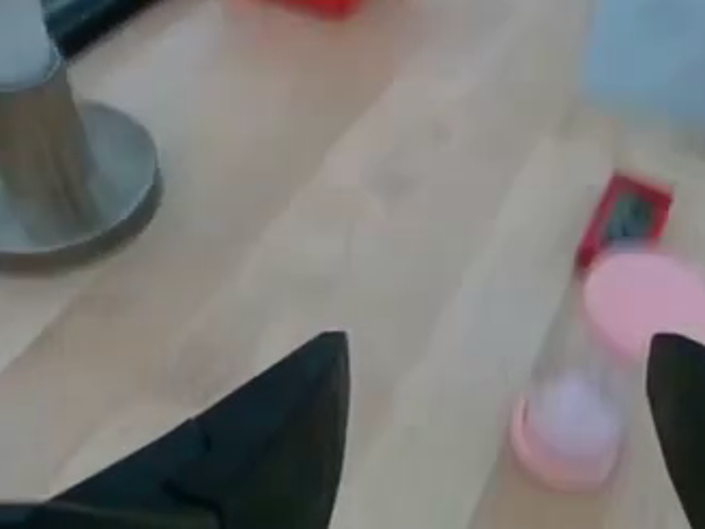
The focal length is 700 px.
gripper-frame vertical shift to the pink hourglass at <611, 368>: Down 5.5 centimetres.
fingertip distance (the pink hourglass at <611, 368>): 11.3 centimetres.
